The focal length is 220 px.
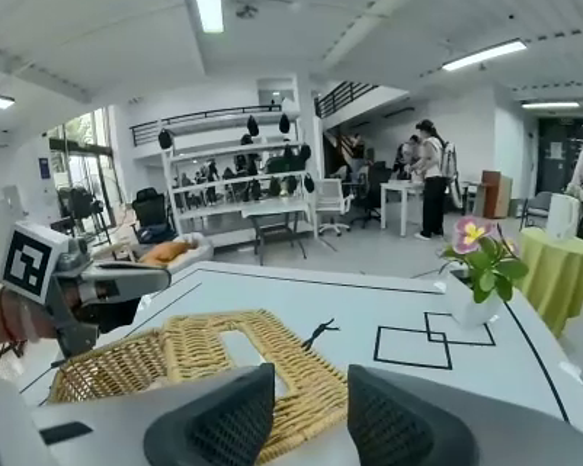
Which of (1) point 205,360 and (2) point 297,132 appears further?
(2) point 297,132

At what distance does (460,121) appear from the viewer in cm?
387.9

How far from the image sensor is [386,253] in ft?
8.53

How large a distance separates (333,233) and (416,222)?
1.65 meters

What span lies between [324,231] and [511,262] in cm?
358.9

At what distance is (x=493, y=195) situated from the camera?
3530 mm

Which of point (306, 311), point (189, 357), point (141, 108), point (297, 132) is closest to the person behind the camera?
point (189, 357)

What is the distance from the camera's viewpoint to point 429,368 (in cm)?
20.0

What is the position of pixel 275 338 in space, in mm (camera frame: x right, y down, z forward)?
(-18, 112, 215)

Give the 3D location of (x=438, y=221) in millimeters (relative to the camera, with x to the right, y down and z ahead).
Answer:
(2143, -215, 2823)

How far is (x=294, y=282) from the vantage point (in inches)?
18.07

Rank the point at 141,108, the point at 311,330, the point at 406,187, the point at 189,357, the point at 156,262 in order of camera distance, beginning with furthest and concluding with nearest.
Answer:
the point at 141,108 → the point at 406,187 → the point at 156,262 → the point at 311,330 → the point at 189,357

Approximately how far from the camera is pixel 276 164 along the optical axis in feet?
10.45

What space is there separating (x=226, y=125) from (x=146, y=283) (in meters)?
3.35

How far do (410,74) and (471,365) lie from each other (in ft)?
16.89

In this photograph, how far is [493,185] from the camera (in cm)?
349.6

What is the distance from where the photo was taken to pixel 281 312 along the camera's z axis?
1.176ft

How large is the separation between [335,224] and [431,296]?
3.34 meters

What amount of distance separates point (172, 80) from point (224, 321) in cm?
427.4

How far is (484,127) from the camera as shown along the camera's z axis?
338.1 centimetres

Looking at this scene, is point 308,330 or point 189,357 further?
point 308,330

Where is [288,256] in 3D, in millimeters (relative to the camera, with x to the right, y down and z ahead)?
(-40, 305, 2860)

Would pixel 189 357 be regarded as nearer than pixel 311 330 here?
Yes
